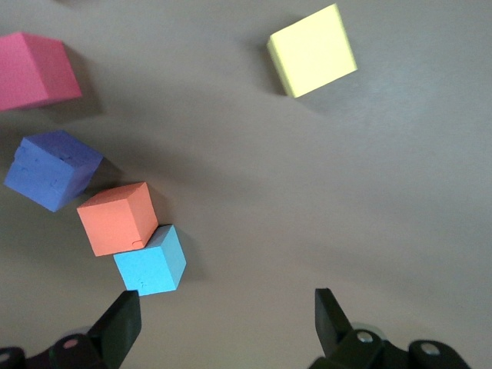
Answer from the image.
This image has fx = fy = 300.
- How far to go forward till I'm level with the light blue block at (152, 269) (mm)? Leave out the unit.
= 177
- Move the end effector until it points at the lilac block at (54, 167) — how far in each direction, sideways and vertical (mm)? Leave out the unit. Count left and up as positive.
= [190, 62]
- Which gripper-frame move puts the fingers right at the orange block at (118, 218) (mm)? Leave out the unit. Use signs: + is left and up and forward.
= [129, 5, 164]
- The gripper must shift which way to line up with the light blue block at (152, 269), left or right?
= left
- How far must you still advance to be level with the lilac block at (54, 167) (mm)? Leave out the unit.
= 154
